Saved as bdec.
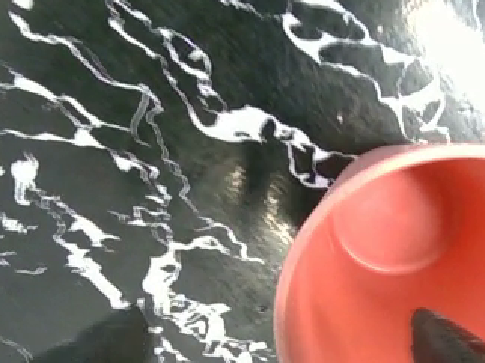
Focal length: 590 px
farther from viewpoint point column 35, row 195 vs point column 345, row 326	point column 35, row 195
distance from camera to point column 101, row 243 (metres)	0.280
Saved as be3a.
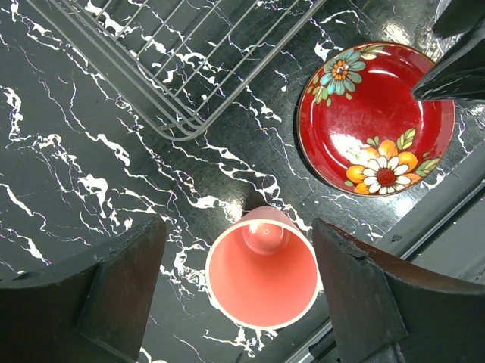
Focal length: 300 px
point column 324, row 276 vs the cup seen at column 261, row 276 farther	cup seen at column 261, row 276
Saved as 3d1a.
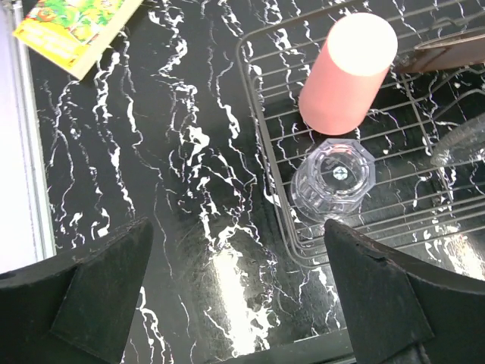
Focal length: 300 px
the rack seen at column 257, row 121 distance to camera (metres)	0.416
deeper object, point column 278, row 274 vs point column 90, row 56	point column 90, row 56
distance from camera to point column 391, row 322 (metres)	0.084
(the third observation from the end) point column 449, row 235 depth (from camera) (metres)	0.251
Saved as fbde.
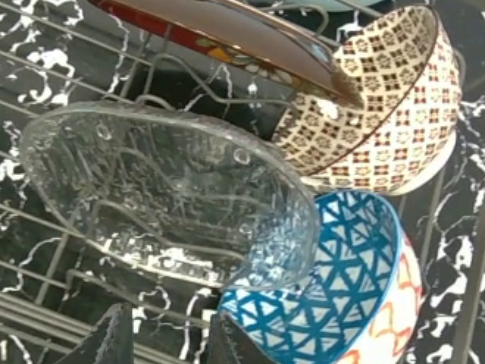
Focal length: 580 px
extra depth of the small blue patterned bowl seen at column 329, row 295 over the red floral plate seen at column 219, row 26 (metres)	0.072
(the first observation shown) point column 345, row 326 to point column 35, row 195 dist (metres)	0.160
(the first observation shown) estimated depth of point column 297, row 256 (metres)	0.137
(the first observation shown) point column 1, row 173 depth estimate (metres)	0.281
